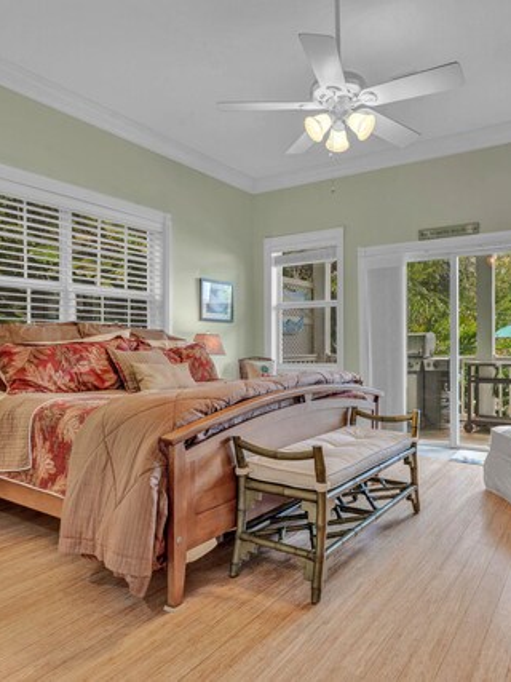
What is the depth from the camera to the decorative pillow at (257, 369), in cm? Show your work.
Edge pixels: (241, 370), (274, 368)
True size across the line of sight ≈ 35.7 cm
Size in pixels = √((274 − 241)² + (370 − 368)²) = 33 px
Focal length ≈ 480 px
Depth = focal length × true size / size in pixels = 480 × 35.7 / 33 = 519.3 cm
